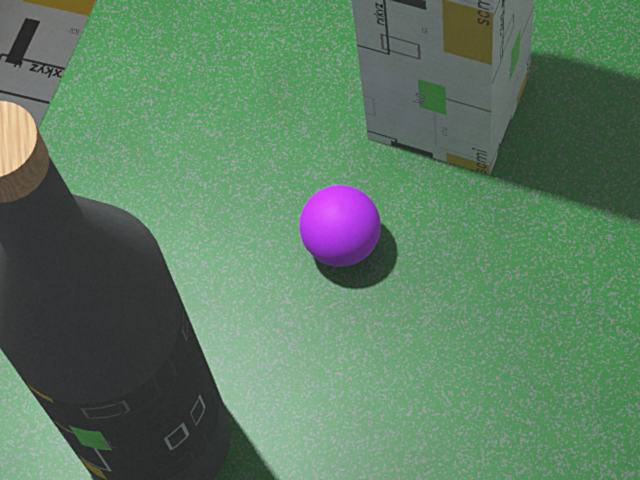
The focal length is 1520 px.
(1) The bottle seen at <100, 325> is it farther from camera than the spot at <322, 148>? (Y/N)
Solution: N
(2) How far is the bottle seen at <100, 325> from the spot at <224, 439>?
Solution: 7.4 inches
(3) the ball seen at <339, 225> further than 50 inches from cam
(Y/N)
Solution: N
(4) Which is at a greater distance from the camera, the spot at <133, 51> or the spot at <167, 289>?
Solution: the spot at <133, 51>
